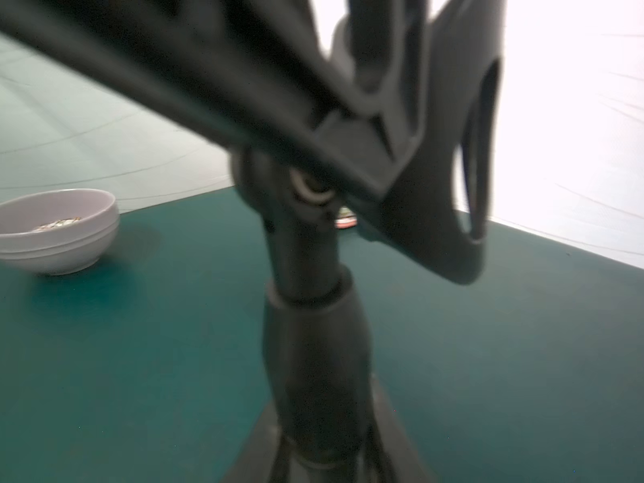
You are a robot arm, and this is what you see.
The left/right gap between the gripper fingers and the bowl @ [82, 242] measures 26.2 cm left.
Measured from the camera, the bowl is 29.5 cm away.
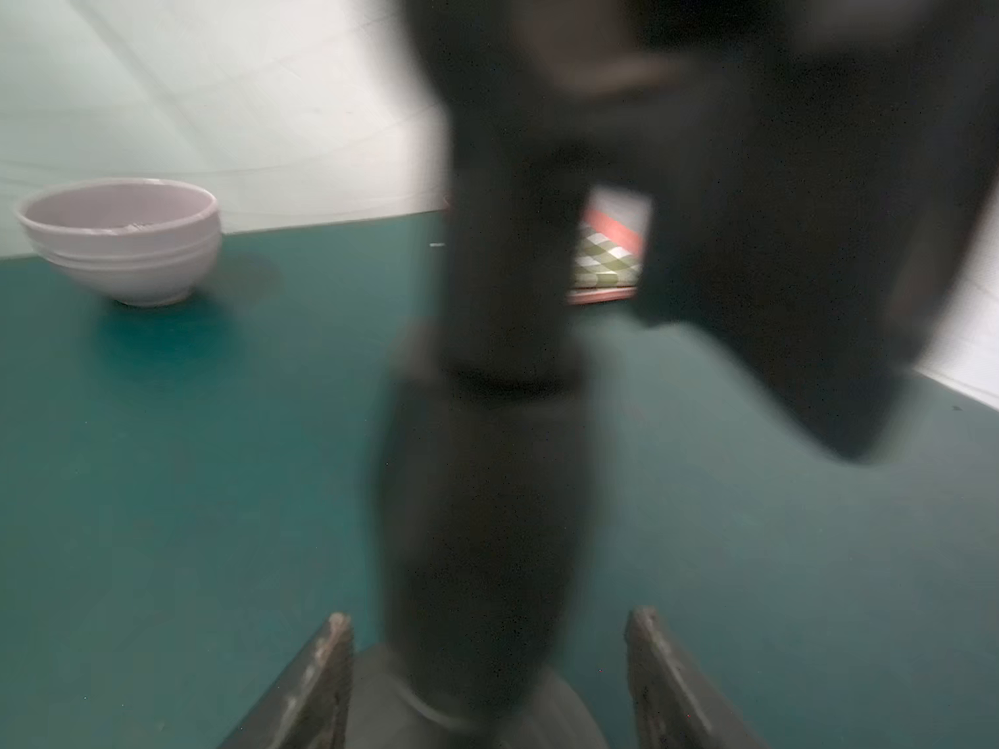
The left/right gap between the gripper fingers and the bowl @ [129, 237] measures 23.9 cm left.
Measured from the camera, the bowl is 29.8 cm away.
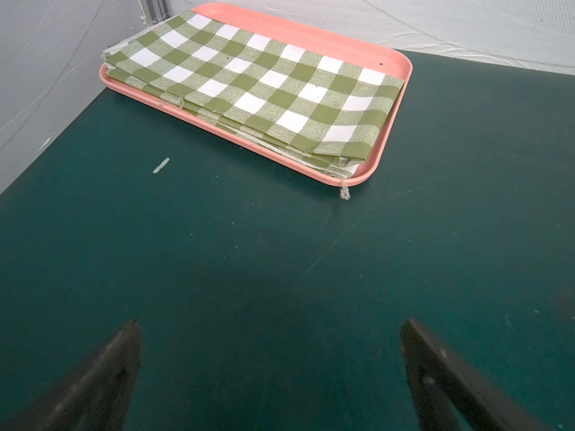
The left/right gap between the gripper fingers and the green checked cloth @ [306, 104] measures 3.4 cm right.
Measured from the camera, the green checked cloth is 24.3 cm away.
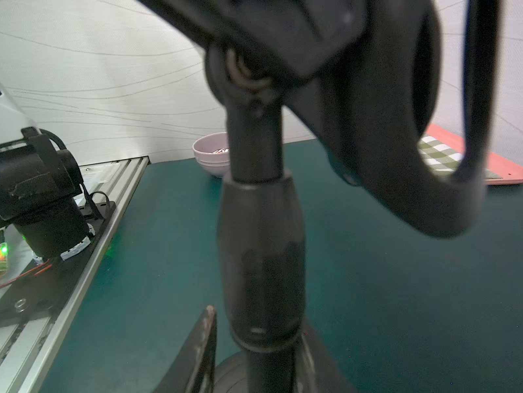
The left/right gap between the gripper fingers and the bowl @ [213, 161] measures 6.4 cm left.
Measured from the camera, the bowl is 42.2 cm away.
